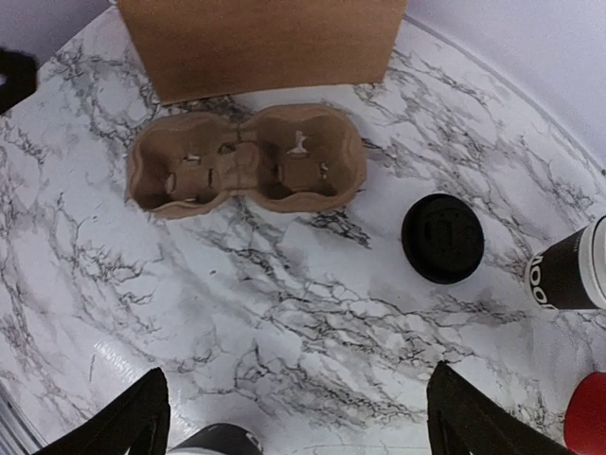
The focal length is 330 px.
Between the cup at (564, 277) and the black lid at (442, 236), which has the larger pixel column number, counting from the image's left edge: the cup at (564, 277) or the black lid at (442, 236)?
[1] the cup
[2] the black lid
1
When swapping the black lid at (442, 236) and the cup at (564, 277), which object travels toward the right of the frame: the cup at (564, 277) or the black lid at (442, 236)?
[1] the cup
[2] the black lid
2
